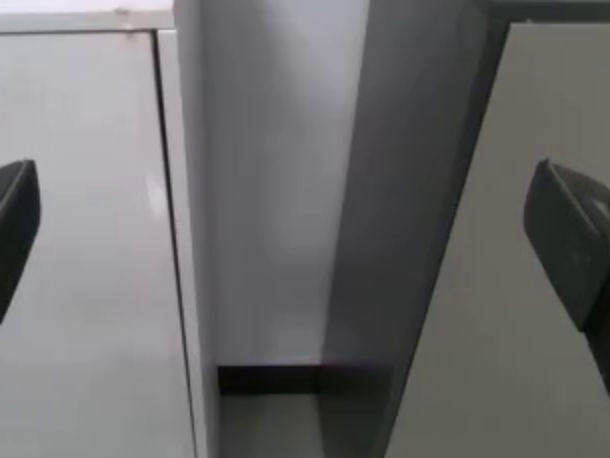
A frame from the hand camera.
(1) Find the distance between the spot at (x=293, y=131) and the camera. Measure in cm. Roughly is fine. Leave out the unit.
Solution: 79
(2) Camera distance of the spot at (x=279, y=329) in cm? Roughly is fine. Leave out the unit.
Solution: 107
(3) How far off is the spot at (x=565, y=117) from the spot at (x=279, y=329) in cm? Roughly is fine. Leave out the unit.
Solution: 69
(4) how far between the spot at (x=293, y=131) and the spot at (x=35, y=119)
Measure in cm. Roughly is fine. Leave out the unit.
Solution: 40
